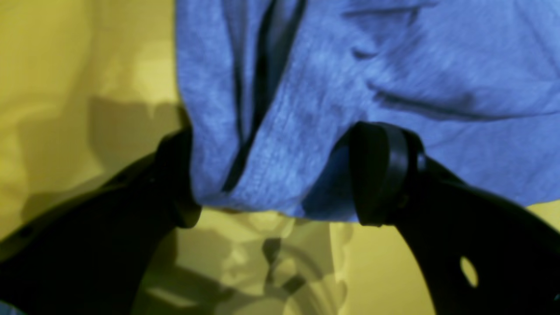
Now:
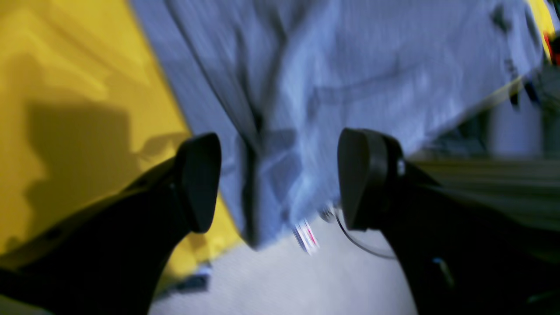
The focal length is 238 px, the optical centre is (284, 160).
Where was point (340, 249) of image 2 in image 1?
out of view
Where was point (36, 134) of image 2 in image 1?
out of view
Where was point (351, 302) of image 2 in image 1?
out of view
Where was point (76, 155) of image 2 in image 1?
out of view
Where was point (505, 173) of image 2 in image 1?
out of view
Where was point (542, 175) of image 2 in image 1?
out of view
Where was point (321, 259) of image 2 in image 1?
out of view
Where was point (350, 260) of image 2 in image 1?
out of view
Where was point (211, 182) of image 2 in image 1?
on the gripper
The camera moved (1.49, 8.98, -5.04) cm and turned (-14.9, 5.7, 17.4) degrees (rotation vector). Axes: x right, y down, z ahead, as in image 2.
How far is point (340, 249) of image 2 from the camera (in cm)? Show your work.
In image 1: out of view, so can't triangulate
Estimated depth ≈ 131.7 cm
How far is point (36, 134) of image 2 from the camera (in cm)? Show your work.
In image 1: out of view, so can't triangulate
Estimated depth ≈ 12.9 cm
